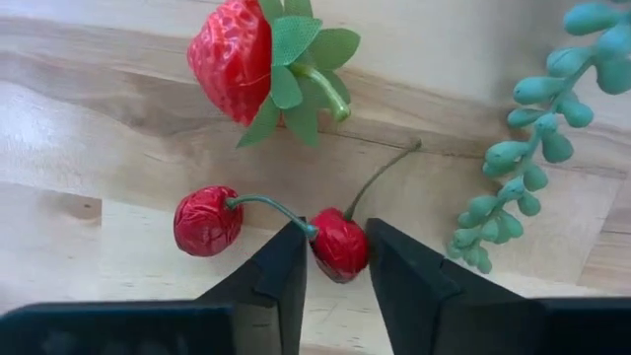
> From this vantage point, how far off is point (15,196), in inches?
4.5 in.
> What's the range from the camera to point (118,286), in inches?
4.8 in.
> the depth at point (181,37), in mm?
100 mm.
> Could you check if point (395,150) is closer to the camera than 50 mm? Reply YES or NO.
NO.
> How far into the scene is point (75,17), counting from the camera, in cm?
9.9 cm.
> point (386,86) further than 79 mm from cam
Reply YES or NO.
YES.
